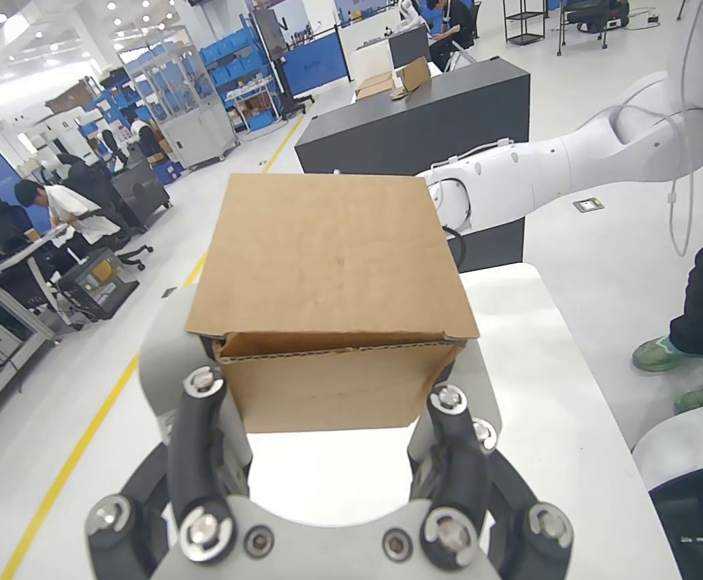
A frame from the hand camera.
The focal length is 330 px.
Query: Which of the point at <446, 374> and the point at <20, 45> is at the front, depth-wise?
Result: the point at <446, 374>
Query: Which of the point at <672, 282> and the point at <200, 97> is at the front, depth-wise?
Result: the point at <672, 282>
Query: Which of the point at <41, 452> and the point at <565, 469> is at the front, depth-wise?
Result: the point at <565, 469>
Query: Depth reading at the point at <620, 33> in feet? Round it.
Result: 15 feet
